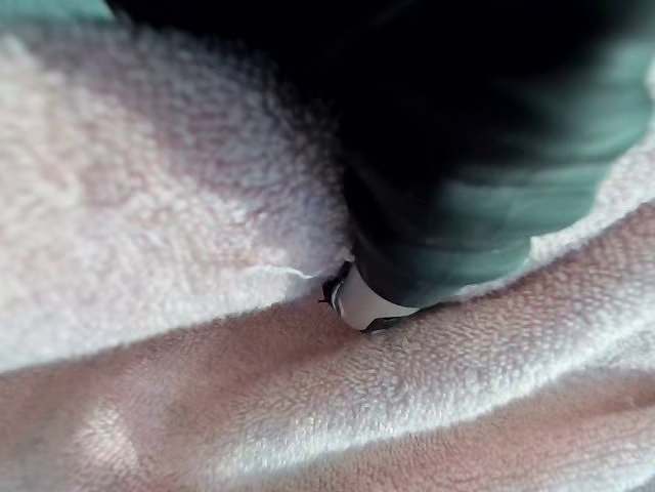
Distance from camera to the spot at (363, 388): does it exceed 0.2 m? nope
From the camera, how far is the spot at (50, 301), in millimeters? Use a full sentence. Measured from the camera, the spot at (50, 301) is 76 mm away.
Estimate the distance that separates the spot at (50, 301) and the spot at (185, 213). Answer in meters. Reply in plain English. Straight-line distance, the spot at (50, 301) to the spot at (185, 213): 0.042 m.
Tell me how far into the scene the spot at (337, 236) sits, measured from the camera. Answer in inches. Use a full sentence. The spot at (337, 236) lies at roughly 3.2 in from the camera.
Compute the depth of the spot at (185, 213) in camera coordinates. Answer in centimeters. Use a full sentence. The depth of the spot at (185, 213) is 7.0 cm.
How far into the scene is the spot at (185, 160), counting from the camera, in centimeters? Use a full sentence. The distance between the lens and the spot at (185, 160) is 6.4 cm.
